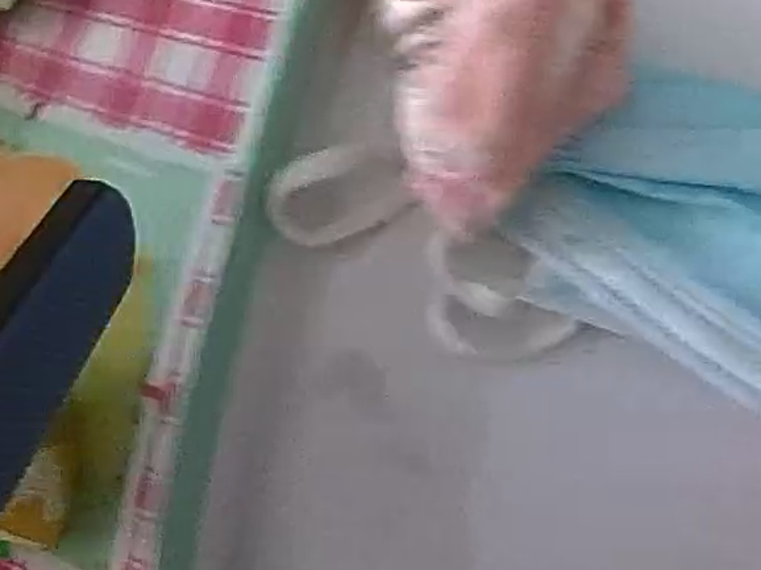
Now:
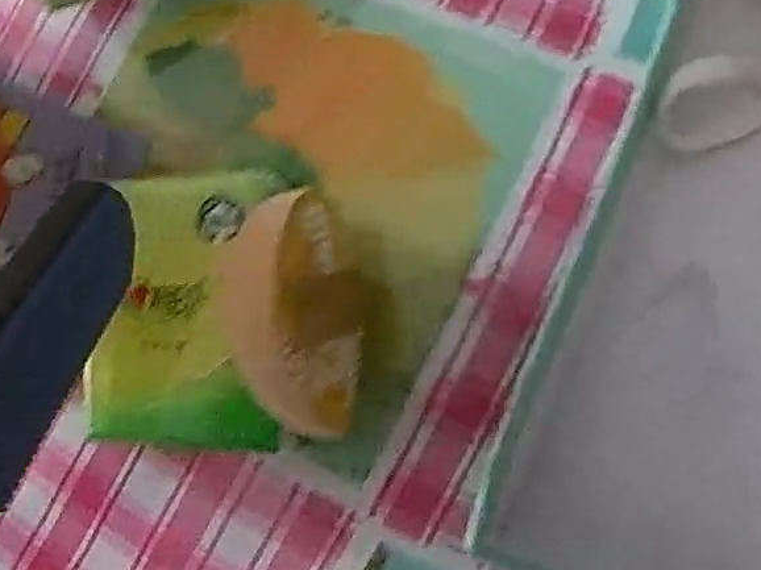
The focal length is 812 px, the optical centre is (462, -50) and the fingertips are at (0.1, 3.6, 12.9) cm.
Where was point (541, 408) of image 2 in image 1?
[222, 510]
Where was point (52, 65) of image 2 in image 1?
out of view
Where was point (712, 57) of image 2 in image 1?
[328, 149]
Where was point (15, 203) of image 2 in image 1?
out of view
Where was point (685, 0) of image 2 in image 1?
[288, 96]
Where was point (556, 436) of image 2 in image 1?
[248, 535]
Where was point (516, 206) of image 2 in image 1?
[179, 311]
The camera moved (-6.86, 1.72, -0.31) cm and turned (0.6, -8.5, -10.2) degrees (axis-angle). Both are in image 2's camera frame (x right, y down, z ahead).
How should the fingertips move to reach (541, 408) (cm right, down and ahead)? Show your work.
Match in image 1: (222, 510)
Lens distortion: too large to triangulate
Depth: about 15.4 cm
Right of the camera: about 1.7 cm
Down from the camera: about 9.8 cm
From the fingertips = (right, down, depth) - fingertips = (1.7, 9.8, 15.4) - (0.1, 3.6, 12.9) = (1.6, 6.2, 2.5) cm
If I closed now, would that point be between the fingertips? no
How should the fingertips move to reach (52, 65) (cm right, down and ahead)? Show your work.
Match in image 1: out of view, so can't triangulate
Depth: about 21.5 cm
Right of the camera: about -12.1 cm
Down from the camera: about 3.4 cm
From the fingertips = (right, down, depth) - fingertips = (-12.1, 3.4, 21.5) - (0.1, 3.6, 12.9) = (-12.2, -0.2, 8.6) cm
If I closed now, would that point be between the fingertips? no
